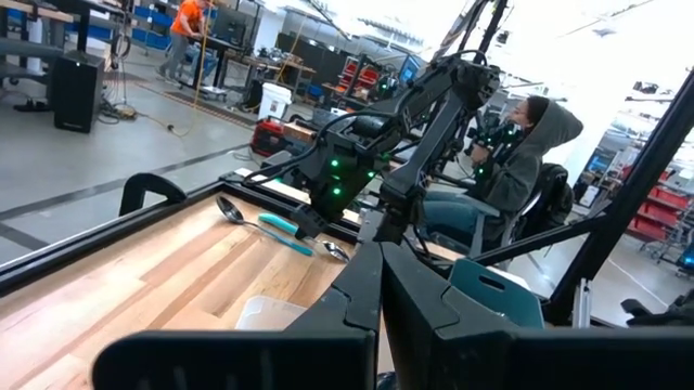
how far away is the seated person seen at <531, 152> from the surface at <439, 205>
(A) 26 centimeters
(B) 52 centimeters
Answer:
B
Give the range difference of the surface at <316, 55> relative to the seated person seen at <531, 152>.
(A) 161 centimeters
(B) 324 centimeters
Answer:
B
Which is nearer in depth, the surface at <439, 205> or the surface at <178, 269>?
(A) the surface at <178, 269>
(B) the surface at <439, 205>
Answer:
A
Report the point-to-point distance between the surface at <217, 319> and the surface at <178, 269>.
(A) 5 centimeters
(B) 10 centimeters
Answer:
B
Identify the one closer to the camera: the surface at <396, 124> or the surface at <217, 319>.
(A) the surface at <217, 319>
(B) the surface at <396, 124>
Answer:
A
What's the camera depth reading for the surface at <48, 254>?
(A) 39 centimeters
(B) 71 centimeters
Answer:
A
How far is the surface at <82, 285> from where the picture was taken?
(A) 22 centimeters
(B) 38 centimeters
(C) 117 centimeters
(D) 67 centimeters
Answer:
B
